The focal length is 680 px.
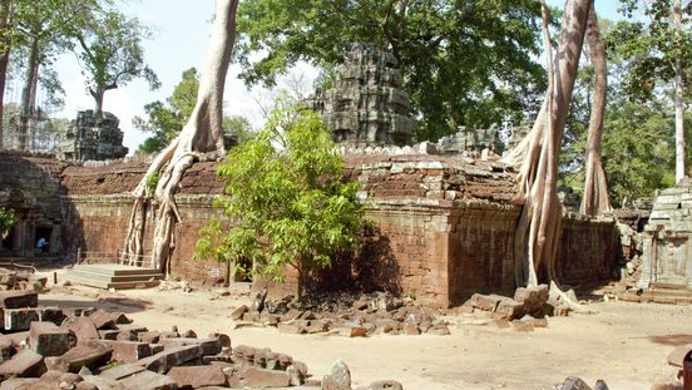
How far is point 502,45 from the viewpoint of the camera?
2731 centimetres

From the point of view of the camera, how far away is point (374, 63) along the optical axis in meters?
20.7

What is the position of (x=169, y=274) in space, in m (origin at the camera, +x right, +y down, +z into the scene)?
(-4.17, 1.87, 16.24)

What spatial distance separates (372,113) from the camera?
2009 cm

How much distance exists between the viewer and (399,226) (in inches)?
468

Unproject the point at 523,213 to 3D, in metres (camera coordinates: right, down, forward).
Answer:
(3.48, 0.37, 13.29)

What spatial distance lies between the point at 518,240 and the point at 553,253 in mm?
1513

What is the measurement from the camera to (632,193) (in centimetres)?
2903

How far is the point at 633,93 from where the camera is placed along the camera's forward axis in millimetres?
21286

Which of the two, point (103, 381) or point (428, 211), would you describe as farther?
point (428, 211)

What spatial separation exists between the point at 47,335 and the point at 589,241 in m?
15.4

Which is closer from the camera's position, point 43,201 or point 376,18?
point 43,201

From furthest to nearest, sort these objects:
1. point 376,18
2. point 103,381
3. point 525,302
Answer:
point 376,18 → point 525,302 → point 103,381

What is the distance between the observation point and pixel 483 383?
23.3ft

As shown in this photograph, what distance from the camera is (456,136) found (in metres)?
21.7

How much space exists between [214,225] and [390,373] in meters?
5.67

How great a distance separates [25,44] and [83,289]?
13469 millimetres

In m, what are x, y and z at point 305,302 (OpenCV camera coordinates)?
(-0.69, 1.83, 11.61)

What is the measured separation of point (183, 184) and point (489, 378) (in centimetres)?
1086

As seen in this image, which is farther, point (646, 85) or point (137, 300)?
point (646, 85)

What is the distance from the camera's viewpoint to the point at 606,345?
9.52m

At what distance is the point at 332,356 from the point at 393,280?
3.54m

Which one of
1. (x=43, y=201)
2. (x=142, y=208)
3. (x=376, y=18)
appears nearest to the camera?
(x=142, y=208)
